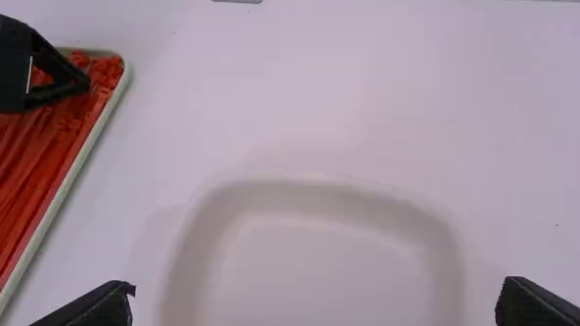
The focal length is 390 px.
fingertips → the white dish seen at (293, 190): 7.2in.
